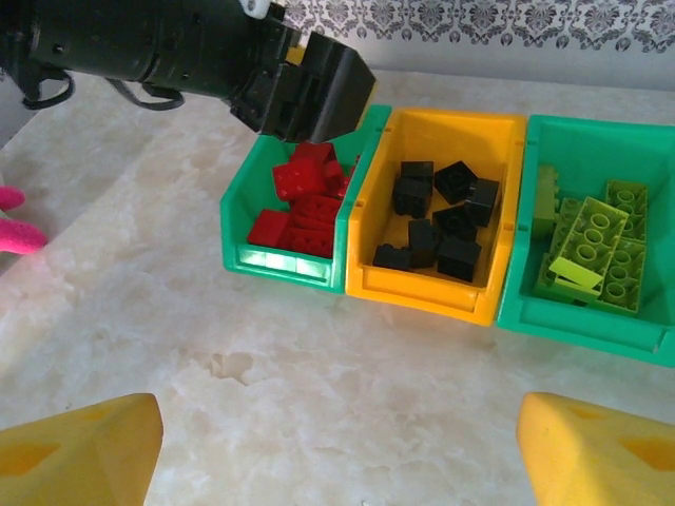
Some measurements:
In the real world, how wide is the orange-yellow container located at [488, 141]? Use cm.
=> 12.2
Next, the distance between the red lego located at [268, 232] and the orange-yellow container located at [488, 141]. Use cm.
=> 22.2
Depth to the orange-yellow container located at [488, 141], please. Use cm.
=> 38.1
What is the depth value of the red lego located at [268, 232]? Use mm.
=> 396
